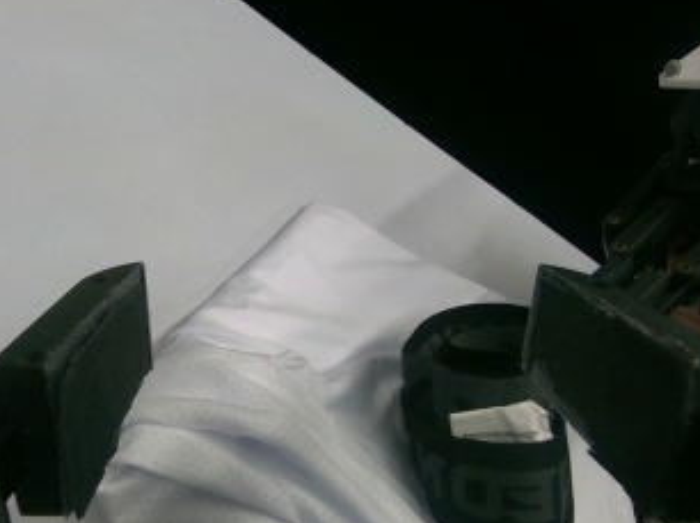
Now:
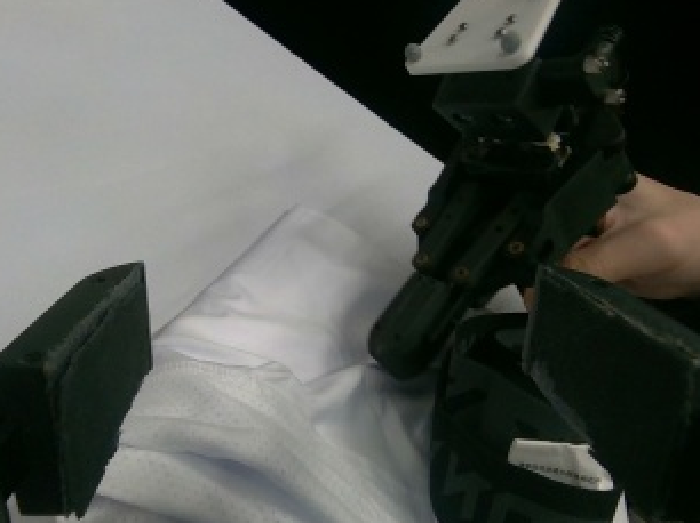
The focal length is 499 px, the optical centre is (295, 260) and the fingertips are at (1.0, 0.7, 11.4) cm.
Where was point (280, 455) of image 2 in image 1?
[296, 435]
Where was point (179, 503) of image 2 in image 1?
[204, 475]
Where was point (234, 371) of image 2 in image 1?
[254, 358]
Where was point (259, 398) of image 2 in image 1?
[277, 383]
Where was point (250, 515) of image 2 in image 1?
[268, 488]
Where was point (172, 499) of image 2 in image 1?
[198, 471]
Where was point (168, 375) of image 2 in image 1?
[192, 361]
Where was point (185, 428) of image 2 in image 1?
[210, 408]
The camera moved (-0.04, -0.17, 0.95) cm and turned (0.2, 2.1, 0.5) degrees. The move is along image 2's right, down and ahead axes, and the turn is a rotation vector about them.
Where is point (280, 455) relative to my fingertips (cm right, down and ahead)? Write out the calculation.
Match in image 1: (296, 435)
Lens distortion: small
Without the rotation = (296, 435) rotated by (-0.2, -2.1, -0.5) degrees = (279, 437)
Parallax in y = 437 - 455 = -18 px
Pixels from centre = 437 - 260 = 177 px
Depth = (focal length * move down - pixels from centre * move ahead) / parallax = (499 * (-0.17) - 177 * 0.95) / (-18) = (-84.83 - 168.15) / (-18) = -252.98 / (-18) = 14.1 cm
Right of the camera = (x - centre x) * depth / focal length = (280 - 295) * 14.1 / 499 = -0.4 cm
Down from the camera = (y - centre y) * depth / focal length = (455 - 260) * 14.1 / 499 = 5.5 cm
Offset = (right, down, depth) - fingertips = (-0.4, 5.5, 14.1) - (1.0, 0.7, 11.4) = (-1.4, 4.8, 2.7) cm
Is that point where the fingertips would close? no
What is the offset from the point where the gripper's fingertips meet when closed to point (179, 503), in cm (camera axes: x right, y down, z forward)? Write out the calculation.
Match in image 1: (204, 475)
Lens distortion: small
Without the rotation = (204, 475) rotated by (-0.2, -2.1, -0.5) degrees = (187, 480)
Parallax in y = 480 - 503 = -23 px
Pixels from centre = 480 - 260 = 220 px
Depth = (focal length * move down - pixels from centre * move ahead) / parallax = (499 * (-0.17) - 220 * 0.95) / (-23) = (-84.83 - 209) / (-23) = -293.83 / (-23) = 12.8 cm
Right of the camera = (x - centre x) * depth / focal length = (179 - 295) * 12.8 / 499 = -3.0 cm
Down from the camera = (y - centre y) * depth / focal length = (503 - 260) * 12.8 / 499 = 6.2 cm
Offset = (right, down, depth) - fingertips = (-3.0, 6.2, 12.8) - (1.0, 0.7, 11.4) = (-4.0, 5.5, 1.4) cm
Is that point where the fingertips would close? no
